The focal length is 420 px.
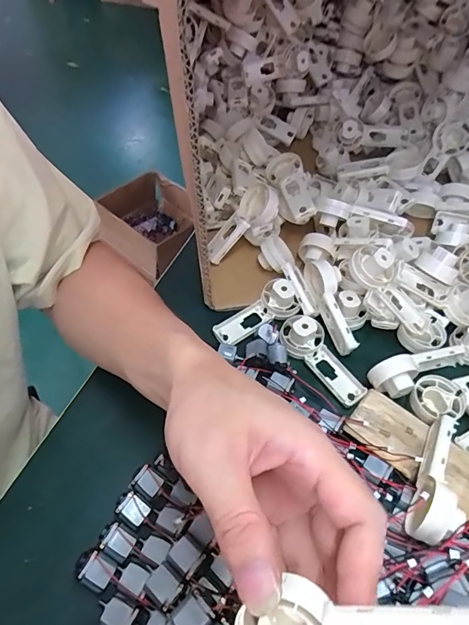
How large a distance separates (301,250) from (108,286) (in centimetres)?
20.2

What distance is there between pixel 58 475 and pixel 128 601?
0.113 metres

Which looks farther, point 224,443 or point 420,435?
point 420,435

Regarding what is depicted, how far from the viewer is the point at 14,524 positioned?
302 mm

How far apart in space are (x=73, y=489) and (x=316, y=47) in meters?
0.586

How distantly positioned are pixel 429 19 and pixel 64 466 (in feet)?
2.200

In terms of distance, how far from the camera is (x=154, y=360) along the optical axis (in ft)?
0.837

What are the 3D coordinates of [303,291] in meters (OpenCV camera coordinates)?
(0.065, -0.020, 0.394)

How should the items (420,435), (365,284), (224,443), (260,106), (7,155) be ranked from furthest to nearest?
(260,106), (365,284), (420,435), (7,155), (224,443)

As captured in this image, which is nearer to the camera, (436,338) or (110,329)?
(110,329)

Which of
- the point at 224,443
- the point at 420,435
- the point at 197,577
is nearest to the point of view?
the point at 224,443

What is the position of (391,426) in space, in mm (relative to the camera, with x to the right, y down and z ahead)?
(124, 91, 330)

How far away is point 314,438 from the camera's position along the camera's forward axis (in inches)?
7.41

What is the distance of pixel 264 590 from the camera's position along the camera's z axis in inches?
6.07

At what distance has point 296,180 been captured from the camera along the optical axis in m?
0.437

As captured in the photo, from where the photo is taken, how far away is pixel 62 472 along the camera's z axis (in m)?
0.328

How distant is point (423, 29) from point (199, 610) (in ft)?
2.198

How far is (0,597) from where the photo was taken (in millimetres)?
269

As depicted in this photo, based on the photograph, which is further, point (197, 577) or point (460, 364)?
point (460, 364)

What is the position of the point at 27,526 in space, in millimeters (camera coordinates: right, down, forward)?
(-150, 155, 301)

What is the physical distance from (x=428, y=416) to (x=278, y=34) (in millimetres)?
490

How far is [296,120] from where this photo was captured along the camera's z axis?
1.880 feet

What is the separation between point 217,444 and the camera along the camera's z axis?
0.595ft
